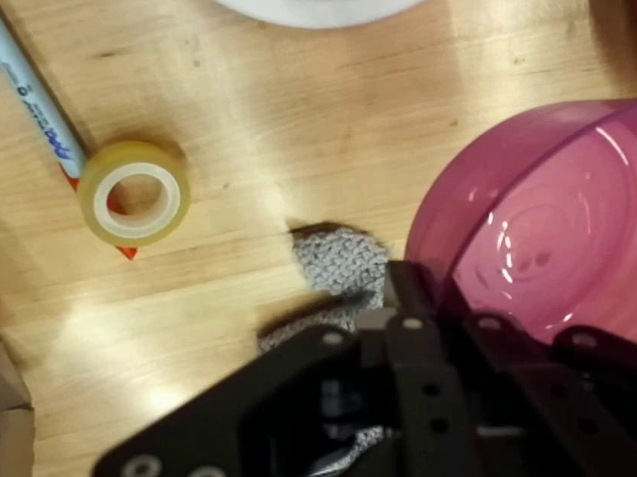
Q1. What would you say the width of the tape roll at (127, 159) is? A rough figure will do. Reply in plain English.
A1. My estimate is 44 mm.

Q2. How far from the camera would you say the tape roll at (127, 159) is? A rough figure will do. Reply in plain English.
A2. Estimated at 230 mm.

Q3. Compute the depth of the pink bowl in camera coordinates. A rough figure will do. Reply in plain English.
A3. Around 199 mm.

